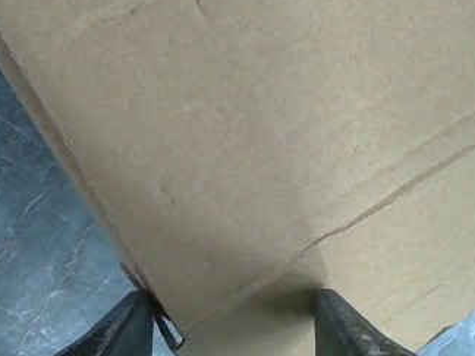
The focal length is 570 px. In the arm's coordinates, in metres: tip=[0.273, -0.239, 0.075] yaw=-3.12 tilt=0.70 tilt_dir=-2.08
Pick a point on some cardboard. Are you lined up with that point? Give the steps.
Cardboard: at (381, 88)
Spot straight below the gripper: (226, 299)
Gap right in the picture ≈ 0.042 m
Gap up in the picture ≈ 0.053 m
Picture right, in the arm's axes = (cos(yaw), sin(yaw)) = (cos(-3.12), sin(-3.12)) = (-1.000, -0.022)
Picture up, in the arm's axes = (-sin(yaw), cos(yaw)) = (0.022, -1.000)
Move = gap right × picture right + gap up × picture up = 0.042 × (-1.000, -0.022) + 0.053 × (0.022, -1.000) = (-0.041, -0.054) m
Goal = tip + move = (0.273, -0.239) + (-0.041, -0.054) = (0.232, -0.293) m
Distance to move = √((-0.041)² + (-0.054)²) = 0.068 m
Lined up (within 0.02 m)? 0.068 ≥ 0.02, so no
